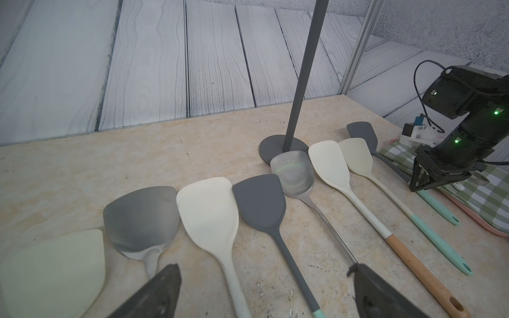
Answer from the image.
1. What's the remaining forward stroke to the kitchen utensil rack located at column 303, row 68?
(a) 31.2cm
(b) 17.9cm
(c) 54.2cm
(a) 31.2cm
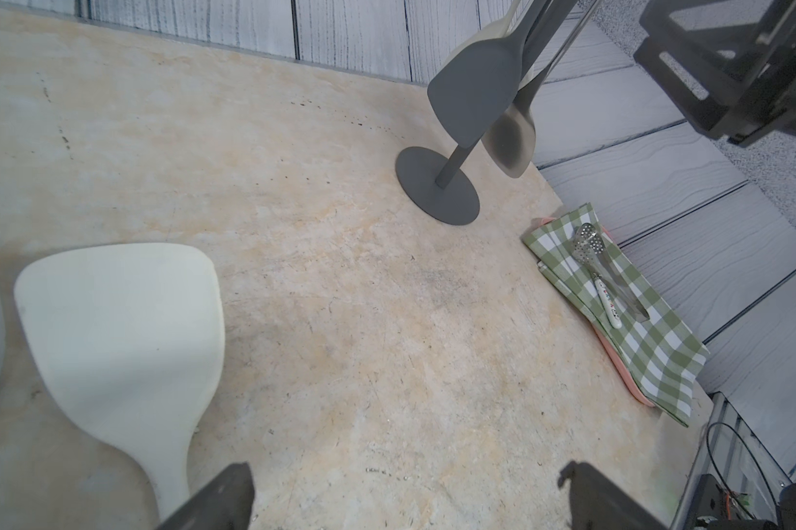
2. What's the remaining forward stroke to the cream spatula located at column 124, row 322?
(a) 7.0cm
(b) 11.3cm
(b) 11.3cm
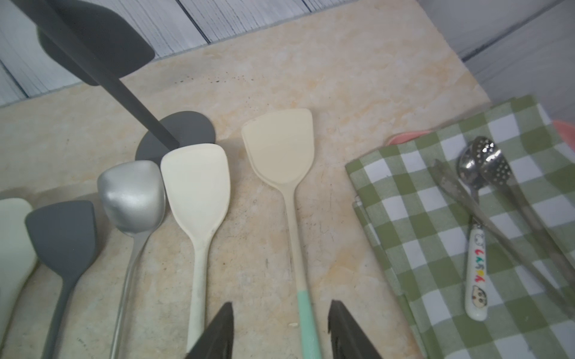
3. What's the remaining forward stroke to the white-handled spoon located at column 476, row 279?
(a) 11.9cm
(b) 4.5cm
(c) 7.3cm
(c) 7.3cm
